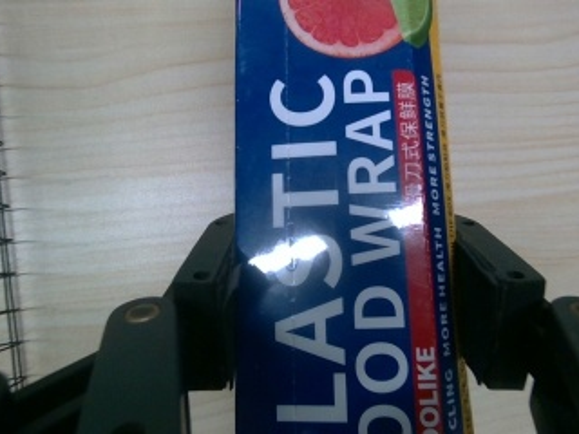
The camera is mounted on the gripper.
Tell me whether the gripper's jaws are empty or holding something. Holding something
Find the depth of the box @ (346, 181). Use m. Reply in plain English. About 0.084 m.
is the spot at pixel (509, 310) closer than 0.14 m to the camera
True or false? true
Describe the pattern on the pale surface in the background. It has a light wood-grain pattern with soft, wavy streaks.
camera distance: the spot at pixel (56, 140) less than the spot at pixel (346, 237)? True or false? false
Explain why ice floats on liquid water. Ice is less dense than liquid water because water expands as it freezes.
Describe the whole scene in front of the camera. A black gripper has its jaws on either side of a dark blue box of plastic food wrap with white lettering and a fruit picture at the top. Behind it is a pale surface with a wood-grain look, and part of a dark wire object shows along the left edge.
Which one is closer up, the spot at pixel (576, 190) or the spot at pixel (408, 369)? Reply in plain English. Closer: the spot at pixel (408, 369)
